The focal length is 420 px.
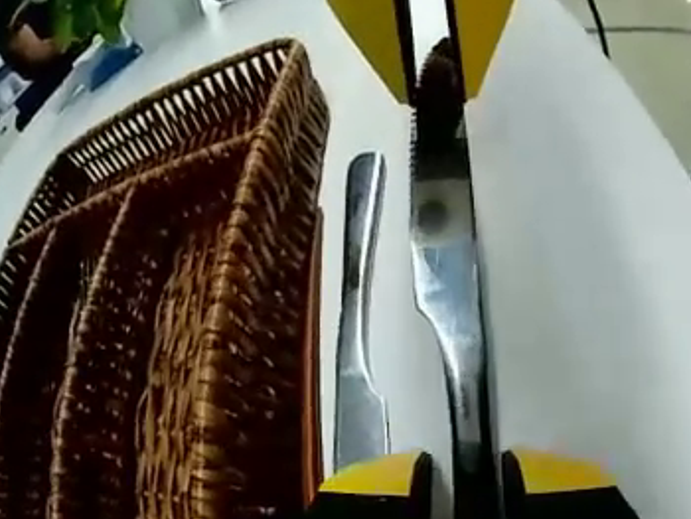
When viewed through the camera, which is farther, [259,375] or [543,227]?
[543,227]

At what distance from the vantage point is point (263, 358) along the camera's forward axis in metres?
0.13

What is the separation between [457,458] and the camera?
111mm

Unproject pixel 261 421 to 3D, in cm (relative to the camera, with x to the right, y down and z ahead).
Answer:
(-2.8, 4.9, 12.0)

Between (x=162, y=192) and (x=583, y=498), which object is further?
(x=162, y=192)

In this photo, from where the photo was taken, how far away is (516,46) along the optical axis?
0.24 metres

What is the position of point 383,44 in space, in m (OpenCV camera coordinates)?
(0.009, -0.068, 0.119)

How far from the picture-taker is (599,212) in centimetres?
14.7

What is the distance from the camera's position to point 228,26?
1.576 feet

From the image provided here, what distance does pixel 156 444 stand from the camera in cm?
15.4

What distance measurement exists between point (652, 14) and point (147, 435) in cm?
242.2

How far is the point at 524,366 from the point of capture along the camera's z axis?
12.4 centimetres

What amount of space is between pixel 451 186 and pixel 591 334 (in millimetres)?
73

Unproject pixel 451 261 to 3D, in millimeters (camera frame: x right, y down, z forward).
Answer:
(35, 1, 135)

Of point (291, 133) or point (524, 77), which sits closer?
point (291, 133)

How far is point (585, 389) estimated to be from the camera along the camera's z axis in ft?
0.37

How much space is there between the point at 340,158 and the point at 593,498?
0.631 feet

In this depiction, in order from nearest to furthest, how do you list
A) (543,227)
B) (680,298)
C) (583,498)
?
1. (583,498)
2. (680,298)
3. (543,227)

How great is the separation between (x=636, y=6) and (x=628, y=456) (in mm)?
2415

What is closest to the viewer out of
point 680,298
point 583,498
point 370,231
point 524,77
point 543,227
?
point 583,498

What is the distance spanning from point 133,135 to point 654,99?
1.56m

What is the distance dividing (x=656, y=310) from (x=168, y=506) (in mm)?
200

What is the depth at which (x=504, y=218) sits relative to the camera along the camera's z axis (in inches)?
6.34
